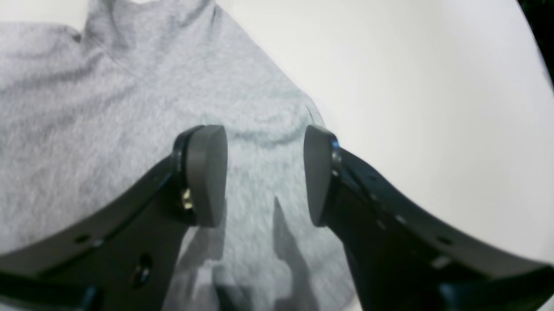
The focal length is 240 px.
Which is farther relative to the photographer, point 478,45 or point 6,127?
point 478,45

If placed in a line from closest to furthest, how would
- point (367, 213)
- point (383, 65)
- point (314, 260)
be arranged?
1. point (367, 213)
2. point (314, 260)
3. point (383, 65)

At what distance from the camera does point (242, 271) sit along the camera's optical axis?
0.175m

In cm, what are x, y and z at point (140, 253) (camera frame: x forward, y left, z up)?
(6.4, 3.7, -2.7)

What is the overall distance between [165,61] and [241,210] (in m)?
0.166

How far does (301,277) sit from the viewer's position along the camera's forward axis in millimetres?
176

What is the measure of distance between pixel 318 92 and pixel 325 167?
0.176 m

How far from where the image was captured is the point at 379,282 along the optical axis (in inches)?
2.57

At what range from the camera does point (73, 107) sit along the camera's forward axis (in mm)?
211

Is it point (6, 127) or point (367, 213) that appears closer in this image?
point (367, 213)

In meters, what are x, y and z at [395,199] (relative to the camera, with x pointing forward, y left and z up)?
(0.066, -0.033, -0.012)

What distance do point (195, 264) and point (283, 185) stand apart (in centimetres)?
9.1

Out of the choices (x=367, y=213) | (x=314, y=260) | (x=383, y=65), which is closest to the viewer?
(x=367, y=213)

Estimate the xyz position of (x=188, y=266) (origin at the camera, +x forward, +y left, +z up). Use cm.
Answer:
(17.3, 6.5, -8.1)

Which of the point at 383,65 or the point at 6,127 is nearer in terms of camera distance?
the point at 6,127

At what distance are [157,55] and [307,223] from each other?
0.709ft

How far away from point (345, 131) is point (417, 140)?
77 millimetres

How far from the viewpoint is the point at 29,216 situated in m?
0.169

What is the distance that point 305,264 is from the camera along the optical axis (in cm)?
17.8

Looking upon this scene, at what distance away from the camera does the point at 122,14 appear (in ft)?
0.797

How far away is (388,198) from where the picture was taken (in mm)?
67

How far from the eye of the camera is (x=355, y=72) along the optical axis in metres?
0.265

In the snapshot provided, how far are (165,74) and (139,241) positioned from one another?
0.686 ft
